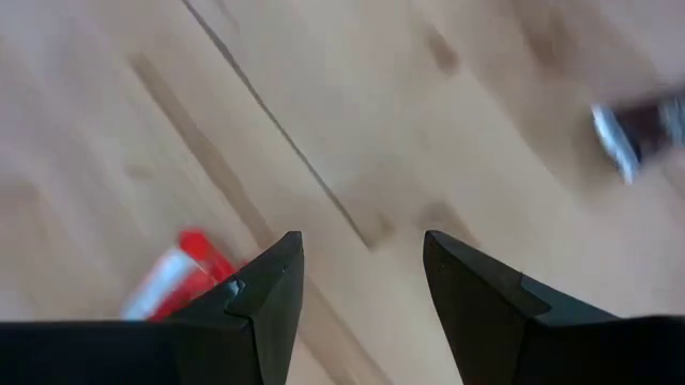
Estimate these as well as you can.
Measured from the camera, the closer of the spot at (154, 41) and the spot at (260, 258) is the spot at (260, 258).
Of the pair the spot at (74, 285) and the spot at (674, 266), the one farther out is the spot at (74, 285).
The depth at the spot at (119, 109) is 18.6 cm.
The real-world distance between the spot at (154, 41) and the spot at (674, 266) is approximately 26.9 cm.
In this image, the depth of the spot at (365, 330) is roughly 17.1 cm.
The spot at (478, 318) has a depth from the camera of 7.5 cm.
